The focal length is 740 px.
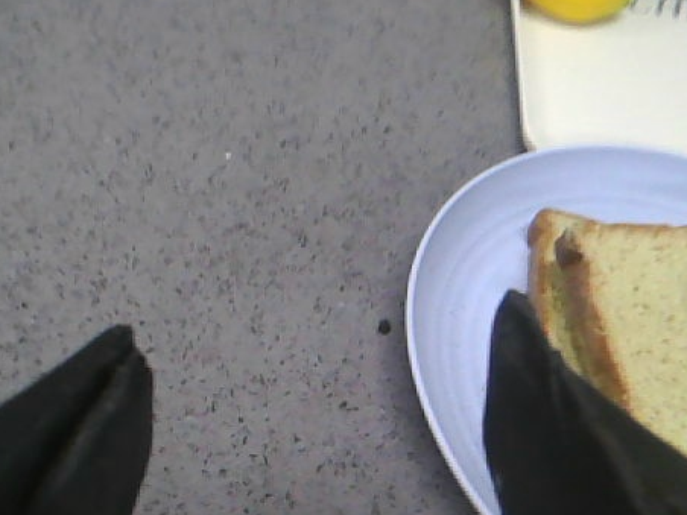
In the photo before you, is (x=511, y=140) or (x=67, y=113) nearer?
(x=67, y=113)

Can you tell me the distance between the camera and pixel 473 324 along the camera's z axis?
31.1 cm

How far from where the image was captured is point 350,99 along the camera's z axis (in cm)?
39.5

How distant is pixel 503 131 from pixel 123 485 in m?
0.328

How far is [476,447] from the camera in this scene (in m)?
0.272

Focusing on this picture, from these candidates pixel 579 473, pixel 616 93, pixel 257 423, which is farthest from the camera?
pixel 616 93

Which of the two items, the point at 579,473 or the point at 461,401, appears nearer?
the point at 579,473

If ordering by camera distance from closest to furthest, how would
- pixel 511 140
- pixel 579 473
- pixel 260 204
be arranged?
1. pixel 579 473
2. pixel 260 204
3. pixel 511 140

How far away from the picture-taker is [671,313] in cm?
26.6

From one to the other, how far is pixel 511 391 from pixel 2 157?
300mm

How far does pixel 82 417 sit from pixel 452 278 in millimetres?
240

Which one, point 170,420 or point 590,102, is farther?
point 590,102

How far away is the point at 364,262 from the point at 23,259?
0.143 m

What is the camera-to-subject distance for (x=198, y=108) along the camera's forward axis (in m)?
0.376

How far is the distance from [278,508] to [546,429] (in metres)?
0.181

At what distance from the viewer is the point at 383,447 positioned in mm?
278

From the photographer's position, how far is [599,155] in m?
0.348

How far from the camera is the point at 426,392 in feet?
0.847

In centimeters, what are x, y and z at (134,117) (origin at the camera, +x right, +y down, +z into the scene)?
(-10.4, -6.9, 36.7)

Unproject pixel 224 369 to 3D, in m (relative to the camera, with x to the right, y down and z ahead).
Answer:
(-0.046, 0.043, 0.290)

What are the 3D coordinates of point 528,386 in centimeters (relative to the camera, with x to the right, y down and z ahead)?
(2.5, 1.8, 10.4)

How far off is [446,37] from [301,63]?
93 mm

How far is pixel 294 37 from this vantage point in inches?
16.66
